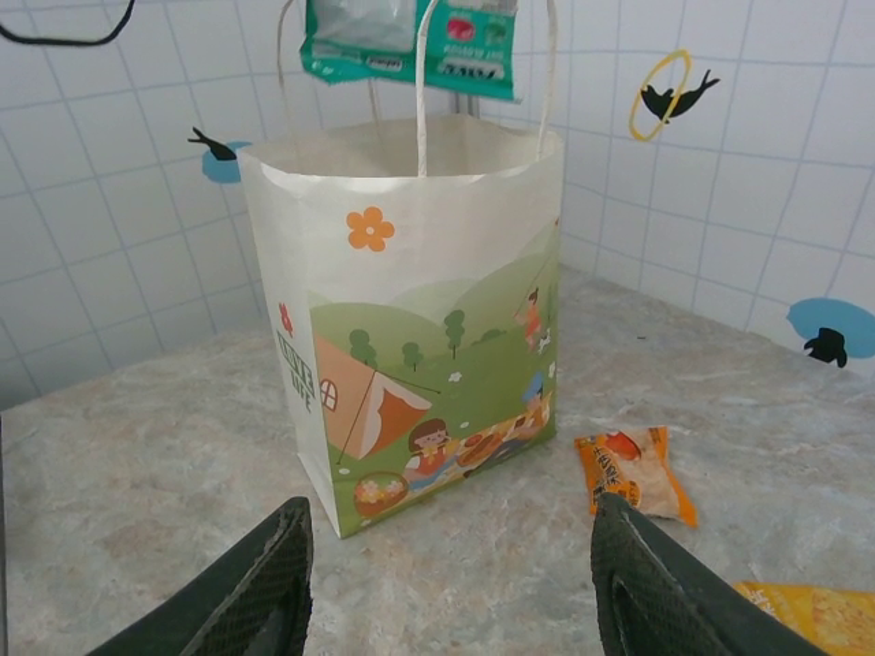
Q: Looking at a transparency of this image from the side where it reads correctly, is the yellow-orange snack packet at pixel (x=624, y=461) to the right or left?
A: right
Q: Suppose the green packet at pixel (x=357, y=41) gets packed so it sits right over the yellow-orange snack packet at pixel (x=624, y=461). In the photo, does the green packet at pixel (x=357, y=41) move left or right?
A: right
Q: Suppose the photo is turned upside down. Does the yellow-orange snack packet at pixel (x=624, y=461) end up nearer the top than the green packet at pixel (x=357, y=41)?
A: yes
